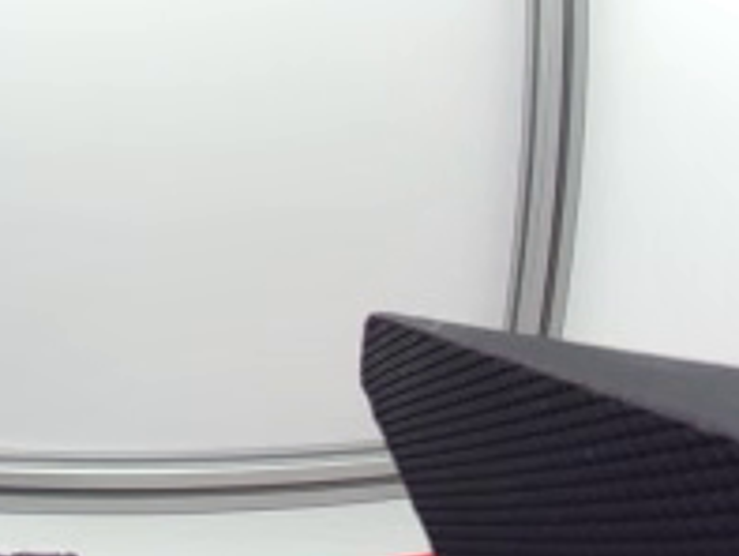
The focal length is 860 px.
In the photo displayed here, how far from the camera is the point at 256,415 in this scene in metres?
0.70

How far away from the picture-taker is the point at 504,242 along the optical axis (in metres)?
0.73

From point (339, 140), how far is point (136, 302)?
202mm

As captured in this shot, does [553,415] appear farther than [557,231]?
No

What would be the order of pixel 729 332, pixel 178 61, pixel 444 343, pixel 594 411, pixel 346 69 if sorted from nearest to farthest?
1. pixel 594 411
2. pixel 444 343
3. pixel 729 332
4. pixel 178 61
5. pixel 346 69

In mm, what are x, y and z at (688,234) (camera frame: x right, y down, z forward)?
(222, -20, 562)

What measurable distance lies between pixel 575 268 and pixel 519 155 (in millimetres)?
105

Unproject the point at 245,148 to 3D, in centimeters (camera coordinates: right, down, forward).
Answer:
(-9.5, -9.9, 64.4)

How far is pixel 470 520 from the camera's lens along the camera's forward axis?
0.328ft

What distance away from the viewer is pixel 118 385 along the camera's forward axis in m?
0.66

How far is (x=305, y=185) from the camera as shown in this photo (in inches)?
26.26

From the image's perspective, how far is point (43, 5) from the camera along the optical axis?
56.5cm

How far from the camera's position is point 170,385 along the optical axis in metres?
0.67

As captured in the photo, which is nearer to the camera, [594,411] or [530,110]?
[594,411]

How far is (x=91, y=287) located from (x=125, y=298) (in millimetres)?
28

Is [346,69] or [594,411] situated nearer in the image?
[594,411]

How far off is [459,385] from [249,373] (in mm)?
603

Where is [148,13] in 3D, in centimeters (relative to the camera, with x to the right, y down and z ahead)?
(-16.0, -19.5, 59.3)

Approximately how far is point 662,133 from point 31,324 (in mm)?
490

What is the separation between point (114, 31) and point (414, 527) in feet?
1.48

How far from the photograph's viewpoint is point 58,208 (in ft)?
2.00

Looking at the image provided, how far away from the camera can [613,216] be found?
646 mm

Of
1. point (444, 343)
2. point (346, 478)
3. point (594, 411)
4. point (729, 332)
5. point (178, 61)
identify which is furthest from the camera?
point (346, 478)
